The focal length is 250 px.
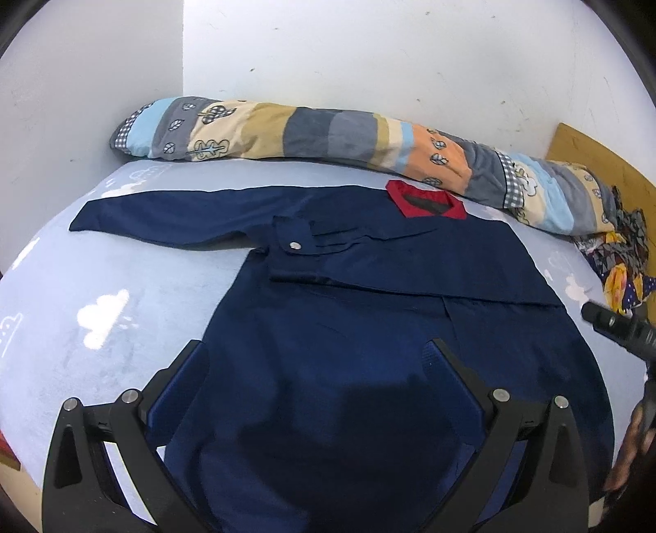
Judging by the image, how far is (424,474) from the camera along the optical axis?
0.423ft

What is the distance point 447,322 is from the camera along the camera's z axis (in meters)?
0.25

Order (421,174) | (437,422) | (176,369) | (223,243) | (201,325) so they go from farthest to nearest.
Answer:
(421,174) > (223,243) > (201,325) > (437,422) > (176,369)

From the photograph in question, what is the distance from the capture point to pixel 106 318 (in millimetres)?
212

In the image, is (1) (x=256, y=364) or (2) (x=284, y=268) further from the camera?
(2) (x=284, y=268)

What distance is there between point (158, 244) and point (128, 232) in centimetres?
7.8

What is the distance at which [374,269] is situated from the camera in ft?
0.97

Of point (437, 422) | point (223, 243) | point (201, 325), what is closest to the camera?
point (437, 422)

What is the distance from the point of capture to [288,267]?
0.28 m

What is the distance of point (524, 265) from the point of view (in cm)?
33.1

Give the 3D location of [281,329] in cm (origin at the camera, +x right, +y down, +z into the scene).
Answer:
(-3.4, 5.1, 22.3)

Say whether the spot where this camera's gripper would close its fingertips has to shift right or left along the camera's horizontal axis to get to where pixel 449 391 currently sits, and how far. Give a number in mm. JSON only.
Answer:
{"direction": "right", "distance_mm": 49}

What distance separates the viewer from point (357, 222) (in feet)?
1.20

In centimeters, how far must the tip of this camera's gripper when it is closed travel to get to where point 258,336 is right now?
10.0

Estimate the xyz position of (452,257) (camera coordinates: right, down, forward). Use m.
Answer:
(0.191, -0.022, 0.325)

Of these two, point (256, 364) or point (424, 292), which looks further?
point (424, 292)

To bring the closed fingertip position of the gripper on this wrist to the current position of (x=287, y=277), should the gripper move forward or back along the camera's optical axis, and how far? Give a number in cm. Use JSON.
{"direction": "forward", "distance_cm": 13.6}

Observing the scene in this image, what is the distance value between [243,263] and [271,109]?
465 mm

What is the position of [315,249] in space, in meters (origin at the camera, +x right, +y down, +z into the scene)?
(-0.004, -0.029, 0.310)

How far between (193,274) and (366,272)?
0.20 m

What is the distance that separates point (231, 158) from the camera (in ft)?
1.88

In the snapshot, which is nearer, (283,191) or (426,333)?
(426,333)

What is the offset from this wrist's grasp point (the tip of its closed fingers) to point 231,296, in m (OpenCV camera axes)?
(-0.088, -0.010, 0.113)

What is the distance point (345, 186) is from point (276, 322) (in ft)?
1.04

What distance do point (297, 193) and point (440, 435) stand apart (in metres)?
0.40

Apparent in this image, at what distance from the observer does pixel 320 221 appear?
0.36 m

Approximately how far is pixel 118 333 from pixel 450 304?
0.38 m
